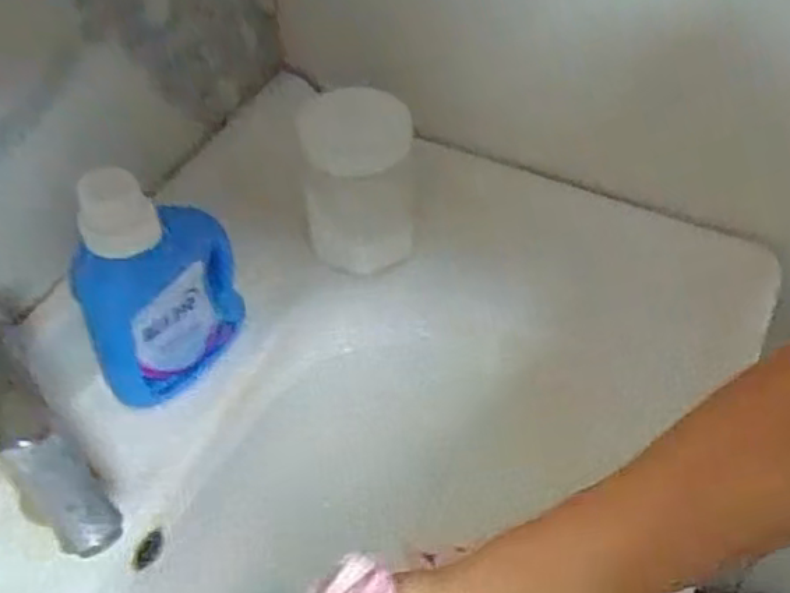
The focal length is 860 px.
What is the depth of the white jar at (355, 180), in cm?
70.2
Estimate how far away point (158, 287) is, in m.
0.559
